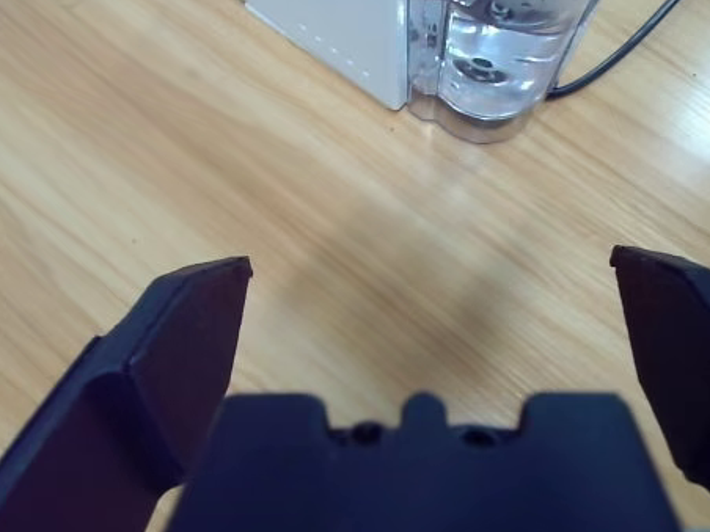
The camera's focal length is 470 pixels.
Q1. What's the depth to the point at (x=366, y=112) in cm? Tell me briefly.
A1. The point at (x=366, y=112) sits about 29.0 cm away.

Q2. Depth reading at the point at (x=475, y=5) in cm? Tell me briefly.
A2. 19.1 cm or so.

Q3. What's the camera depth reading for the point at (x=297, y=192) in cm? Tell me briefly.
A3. Around 27.9 cm.

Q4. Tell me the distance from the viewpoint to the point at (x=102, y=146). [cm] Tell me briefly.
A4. The point at (x=102, y=146) sits about 29.8 cm away.

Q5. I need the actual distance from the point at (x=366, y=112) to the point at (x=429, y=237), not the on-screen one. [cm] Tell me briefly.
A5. They're about 8.9 cm apart.

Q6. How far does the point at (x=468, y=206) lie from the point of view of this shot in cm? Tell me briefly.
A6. It's roughly 26.6 cm from the lens.

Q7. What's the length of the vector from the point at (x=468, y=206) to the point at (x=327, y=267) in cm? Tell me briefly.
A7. Around 8.8 cm.

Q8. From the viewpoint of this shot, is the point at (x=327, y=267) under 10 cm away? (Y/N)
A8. N

